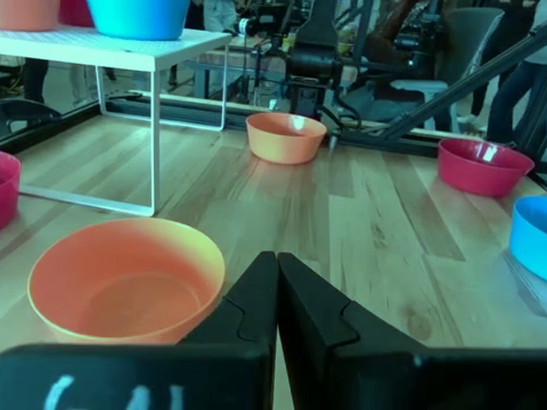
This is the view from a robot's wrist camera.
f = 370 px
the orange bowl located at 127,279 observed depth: 281 mm
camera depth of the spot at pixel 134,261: 285 mm
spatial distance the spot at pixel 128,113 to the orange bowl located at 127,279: 488 mm
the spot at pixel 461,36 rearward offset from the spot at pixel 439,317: 1306 mm
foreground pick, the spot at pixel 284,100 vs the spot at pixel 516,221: the spot at pixel 516,221
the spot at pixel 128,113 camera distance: 680 mm
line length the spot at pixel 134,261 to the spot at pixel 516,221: 363 mm
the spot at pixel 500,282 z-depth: 352 mm
